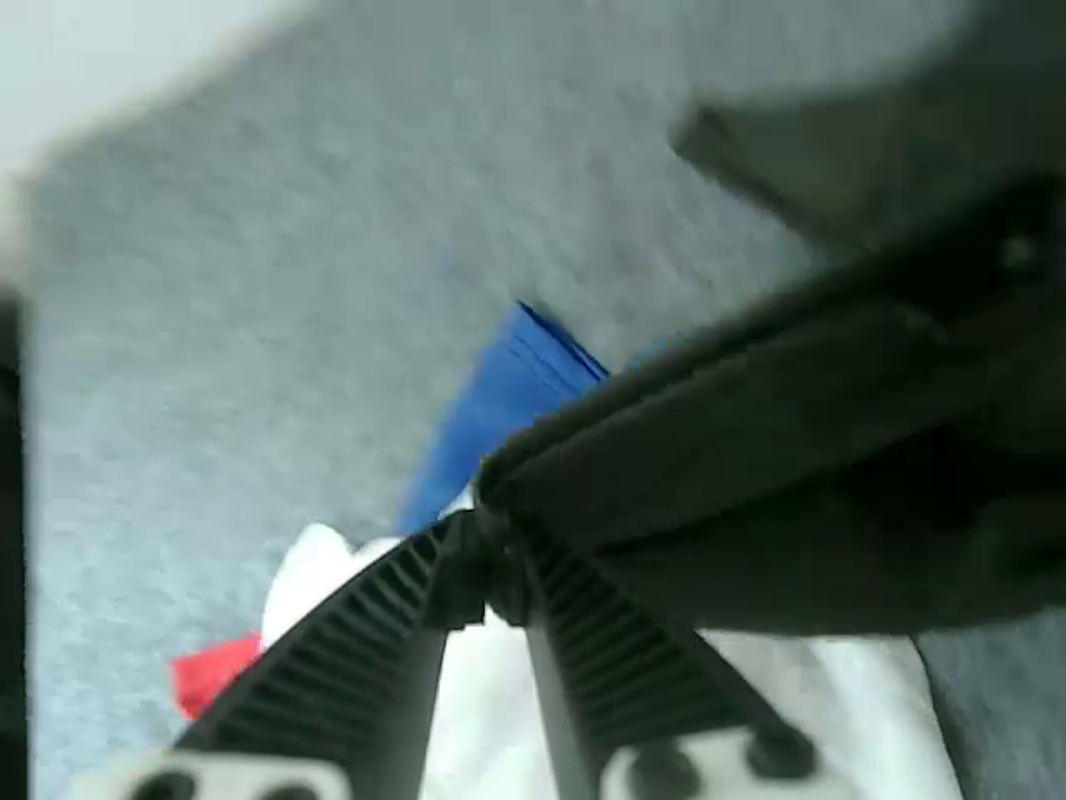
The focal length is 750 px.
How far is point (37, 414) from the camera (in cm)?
46.2
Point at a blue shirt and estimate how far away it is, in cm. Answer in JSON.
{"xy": [502, 402], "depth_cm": 30.8}
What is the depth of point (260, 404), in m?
0.38
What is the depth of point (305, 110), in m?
0.40
